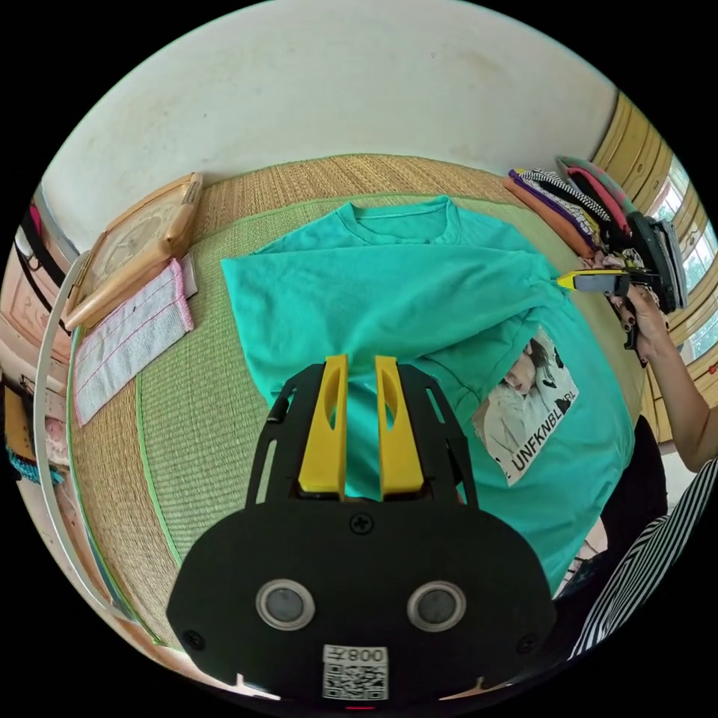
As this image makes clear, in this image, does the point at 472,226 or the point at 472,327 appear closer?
the point at 472,327

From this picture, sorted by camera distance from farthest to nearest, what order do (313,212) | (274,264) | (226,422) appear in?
(313,212)
(274,264)
(226,422)

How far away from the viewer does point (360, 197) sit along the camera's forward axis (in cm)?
46.7

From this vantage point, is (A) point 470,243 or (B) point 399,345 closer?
(B) point 399,345

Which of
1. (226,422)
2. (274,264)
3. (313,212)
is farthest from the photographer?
(313,212)

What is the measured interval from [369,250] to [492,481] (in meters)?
0.434

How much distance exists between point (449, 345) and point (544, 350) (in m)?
0.255

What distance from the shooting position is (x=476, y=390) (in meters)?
0.283

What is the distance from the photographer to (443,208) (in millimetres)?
453

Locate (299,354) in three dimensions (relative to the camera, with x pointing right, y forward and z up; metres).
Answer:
(-0.085, 0.282, 0.013)

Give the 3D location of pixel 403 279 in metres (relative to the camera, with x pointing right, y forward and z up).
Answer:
(0.072, 0.336, 0.144)

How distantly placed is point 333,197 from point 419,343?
485mm

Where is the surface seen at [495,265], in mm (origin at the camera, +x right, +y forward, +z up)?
(296, 377, 216)

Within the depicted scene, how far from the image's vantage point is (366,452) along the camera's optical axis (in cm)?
24.8

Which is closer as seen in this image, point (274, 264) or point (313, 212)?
point (274, 264)

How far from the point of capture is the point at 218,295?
1.085 ft

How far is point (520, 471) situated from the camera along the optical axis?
0.248 metres

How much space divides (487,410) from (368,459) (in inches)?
7.76

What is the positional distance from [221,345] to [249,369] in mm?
82

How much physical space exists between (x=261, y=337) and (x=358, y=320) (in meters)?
0.146

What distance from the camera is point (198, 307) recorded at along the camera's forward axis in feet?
1.044

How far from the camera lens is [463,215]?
18.66 inches

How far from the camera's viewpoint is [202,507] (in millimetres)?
210
